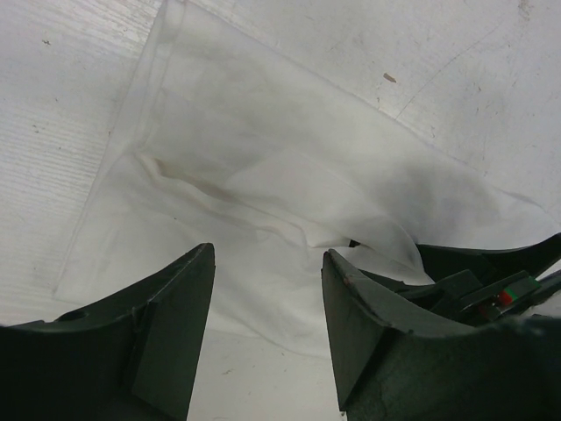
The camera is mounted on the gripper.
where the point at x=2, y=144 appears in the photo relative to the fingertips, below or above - above
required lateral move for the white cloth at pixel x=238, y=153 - left
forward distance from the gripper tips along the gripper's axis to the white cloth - 102 millimeters
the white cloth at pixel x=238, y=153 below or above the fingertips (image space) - above
